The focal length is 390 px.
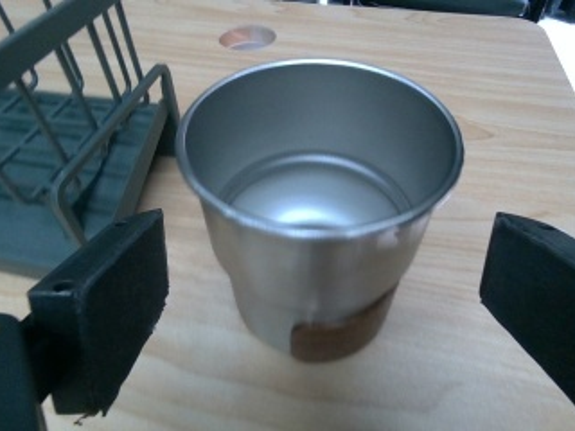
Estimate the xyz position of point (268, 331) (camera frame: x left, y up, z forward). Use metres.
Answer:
(0.007, -0.042, 0.143)

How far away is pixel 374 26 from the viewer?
0.349 m

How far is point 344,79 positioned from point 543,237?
0.283 ft

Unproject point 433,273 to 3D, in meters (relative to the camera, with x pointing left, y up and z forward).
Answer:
(-0.065, -0.026, 0.174)

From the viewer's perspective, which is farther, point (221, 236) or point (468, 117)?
point (468, 117)

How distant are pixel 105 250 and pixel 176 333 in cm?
9.8

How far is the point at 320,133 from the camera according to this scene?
5.92 inches

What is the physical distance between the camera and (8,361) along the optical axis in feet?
0.165

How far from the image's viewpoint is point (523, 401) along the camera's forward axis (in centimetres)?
13.9

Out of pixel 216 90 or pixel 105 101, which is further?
pixel 105 101

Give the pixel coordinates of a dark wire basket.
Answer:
(38, 135)

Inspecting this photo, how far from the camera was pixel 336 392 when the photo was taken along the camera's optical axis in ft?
0.464

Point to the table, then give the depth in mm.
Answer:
[480,108], 260 mm

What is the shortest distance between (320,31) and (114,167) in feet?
0.789

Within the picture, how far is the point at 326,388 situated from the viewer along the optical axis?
14.2 centimetres

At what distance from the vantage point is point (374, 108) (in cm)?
13.8

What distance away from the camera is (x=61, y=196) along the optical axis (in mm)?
131

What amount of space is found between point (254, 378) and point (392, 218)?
90mm

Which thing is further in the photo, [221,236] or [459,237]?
[459,237]

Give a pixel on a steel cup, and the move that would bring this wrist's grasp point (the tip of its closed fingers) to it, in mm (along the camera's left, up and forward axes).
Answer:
(320, 203), offset (-5, 11, 38)
